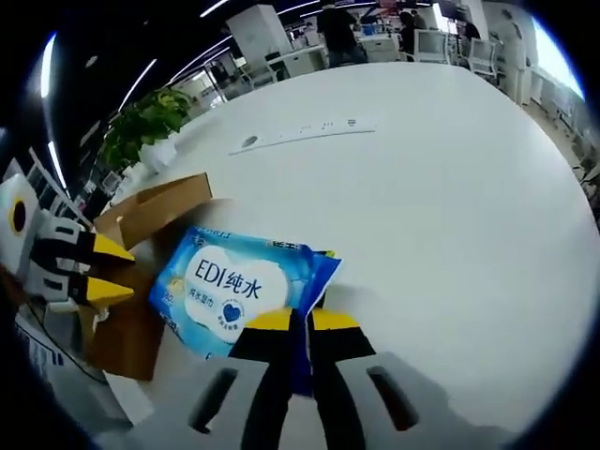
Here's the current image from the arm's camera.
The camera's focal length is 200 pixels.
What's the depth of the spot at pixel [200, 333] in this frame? ~13.1 cm.
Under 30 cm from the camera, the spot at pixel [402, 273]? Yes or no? Yes.
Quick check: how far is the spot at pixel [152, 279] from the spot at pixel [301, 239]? ~18.4 cm.
